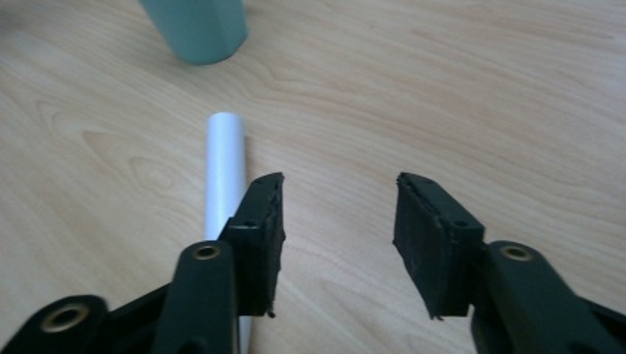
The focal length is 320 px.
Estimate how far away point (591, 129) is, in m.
0.213
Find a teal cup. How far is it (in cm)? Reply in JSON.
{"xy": [201, 25], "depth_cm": 26.0}
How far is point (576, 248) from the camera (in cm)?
17.4
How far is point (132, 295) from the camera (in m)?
0.182
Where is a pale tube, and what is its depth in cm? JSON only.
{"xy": [225, 126], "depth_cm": 21.7}
